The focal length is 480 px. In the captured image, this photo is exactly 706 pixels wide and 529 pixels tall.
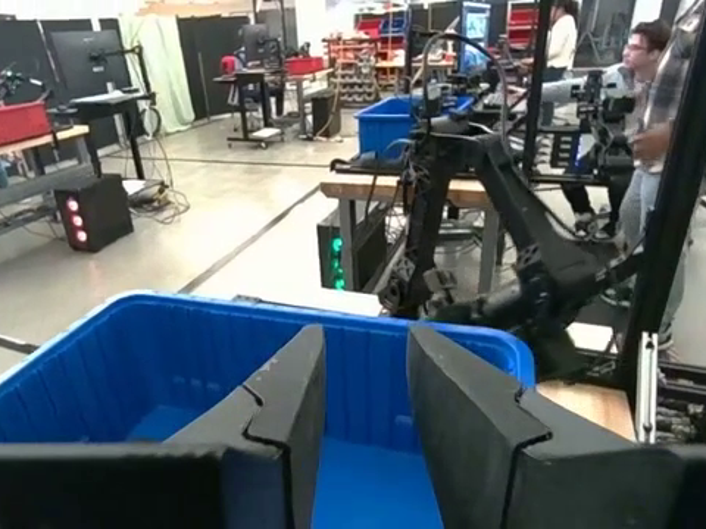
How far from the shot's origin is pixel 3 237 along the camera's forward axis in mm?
3786

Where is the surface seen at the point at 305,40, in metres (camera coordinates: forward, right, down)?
(6.161, -0.625, -2.910)

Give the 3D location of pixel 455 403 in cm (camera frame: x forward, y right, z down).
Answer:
(7.8, 1.6, 2.3)

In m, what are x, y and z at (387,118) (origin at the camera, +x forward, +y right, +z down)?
(2.088, 0.148, -0.637)

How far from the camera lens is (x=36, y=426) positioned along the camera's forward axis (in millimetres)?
510

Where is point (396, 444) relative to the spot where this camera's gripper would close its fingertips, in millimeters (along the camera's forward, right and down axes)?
(469, 47, 199)

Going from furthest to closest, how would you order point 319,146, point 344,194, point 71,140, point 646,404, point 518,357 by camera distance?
point 319,146 > point 71,140 > point 344,194 > point 646,404 > point 518,357

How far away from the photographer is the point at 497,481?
6.4 cm

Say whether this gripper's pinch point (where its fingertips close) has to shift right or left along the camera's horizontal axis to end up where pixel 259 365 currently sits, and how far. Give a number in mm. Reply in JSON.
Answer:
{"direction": "left", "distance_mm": 127}

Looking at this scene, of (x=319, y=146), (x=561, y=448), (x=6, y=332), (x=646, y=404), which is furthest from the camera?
(x=319, y=146)

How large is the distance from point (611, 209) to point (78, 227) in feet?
12.393

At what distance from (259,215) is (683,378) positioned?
3560mm

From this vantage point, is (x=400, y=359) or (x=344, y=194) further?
(x=344, y=194)

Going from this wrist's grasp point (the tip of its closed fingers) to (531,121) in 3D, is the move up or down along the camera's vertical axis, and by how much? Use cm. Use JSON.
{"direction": "up", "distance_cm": 54.4}

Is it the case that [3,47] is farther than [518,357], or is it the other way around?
[3,47]

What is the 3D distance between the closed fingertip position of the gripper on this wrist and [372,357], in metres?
0.440

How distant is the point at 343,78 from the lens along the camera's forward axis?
6244 mm

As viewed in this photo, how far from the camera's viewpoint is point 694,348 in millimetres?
2357

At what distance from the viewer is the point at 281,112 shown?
21.333ft

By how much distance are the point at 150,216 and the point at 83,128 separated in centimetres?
88.5

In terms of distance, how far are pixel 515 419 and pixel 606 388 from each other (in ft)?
2.674

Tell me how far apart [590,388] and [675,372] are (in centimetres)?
13.3

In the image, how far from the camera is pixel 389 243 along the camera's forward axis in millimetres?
2616

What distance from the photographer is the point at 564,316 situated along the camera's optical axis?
0.609 m

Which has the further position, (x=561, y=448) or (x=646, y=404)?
(x=646, y=404)

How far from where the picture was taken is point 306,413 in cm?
7.0

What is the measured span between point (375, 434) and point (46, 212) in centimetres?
391.3
